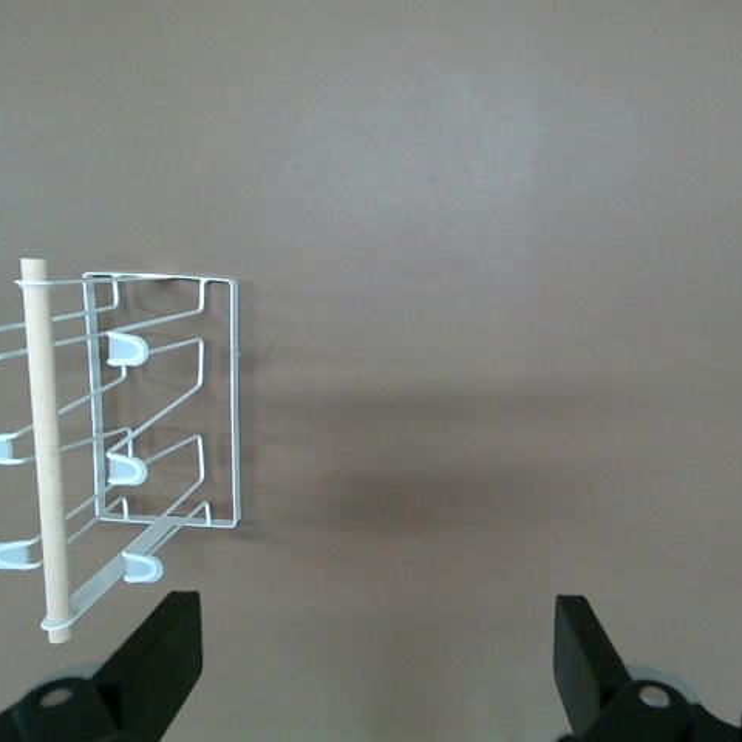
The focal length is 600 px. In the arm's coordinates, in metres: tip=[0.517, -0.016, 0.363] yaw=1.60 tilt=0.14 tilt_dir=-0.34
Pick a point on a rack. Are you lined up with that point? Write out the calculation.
Rack: at (122, 466)
Going straight down, the gripper lands at: (429, 355)
Offset right in the picture ≈ -0.192 m
Offset up in the picture ≈ -0.039 m
Picture right, in the arm's axes = (cos(yaw), sin(yaw)) = (cos(1.60), sin(1.60)) = (-0.029, 1.000)
Picture up, in the arm's axes = (-sin(yaw), cos(yaw)) = (-1.000, -0.029)
Move = offset right × picture right + offset up × picture up = -0.192 × (-0.029, 1.000) + (-0.039) × (-1.000, -0.029) = (0.045, -0.191) m
Goal = tip + move = (0.517, -0.016) + (0.045, -0.191) = (0.562, -0.207) m
Length of the move = √(0.045² + (-0.191)²) = 0.196 m
Lined up (within 0.02 m)? 0.196 ≥ 0.02, so no
